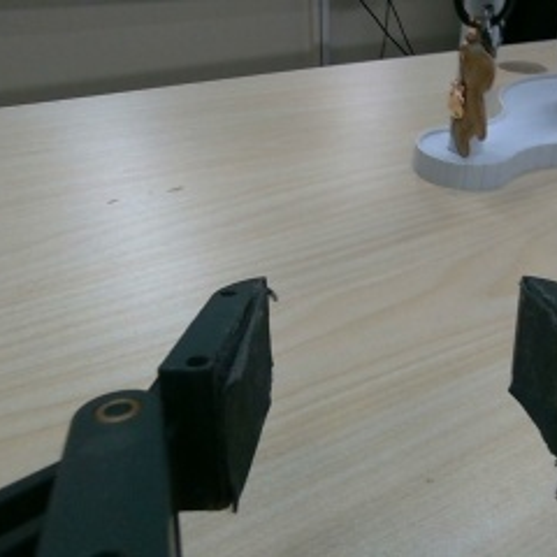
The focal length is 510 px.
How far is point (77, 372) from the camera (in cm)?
16.1
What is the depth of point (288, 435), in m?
0.145
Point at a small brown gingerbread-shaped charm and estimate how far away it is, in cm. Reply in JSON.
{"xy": [476, 63], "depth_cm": 24.4}
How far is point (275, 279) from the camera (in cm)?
20.5
